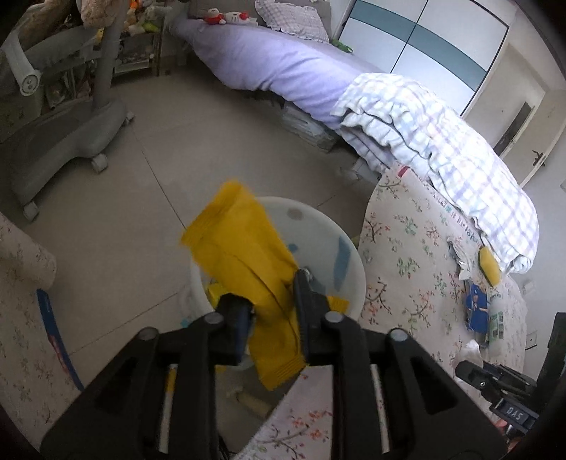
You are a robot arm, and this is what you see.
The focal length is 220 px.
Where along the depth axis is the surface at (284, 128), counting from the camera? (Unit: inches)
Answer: 37.2in
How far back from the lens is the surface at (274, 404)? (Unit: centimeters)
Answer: 34.8cm
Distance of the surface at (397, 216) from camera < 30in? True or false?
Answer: true
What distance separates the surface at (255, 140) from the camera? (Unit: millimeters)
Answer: 837mm
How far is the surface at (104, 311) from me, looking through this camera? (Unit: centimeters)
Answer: 35.1cm
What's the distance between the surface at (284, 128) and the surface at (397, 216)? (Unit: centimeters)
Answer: 78.5cm
